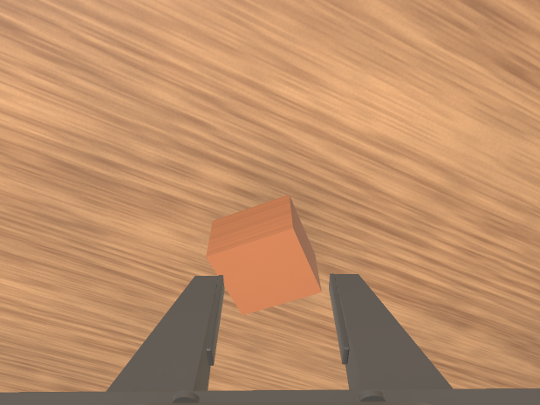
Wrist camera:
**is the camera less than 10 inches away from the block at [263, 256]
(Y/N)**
Y

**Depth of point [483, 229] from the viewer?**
Roughly 7.1 inches

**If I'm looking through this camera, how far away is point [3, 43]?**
Roughly 5.3 inches

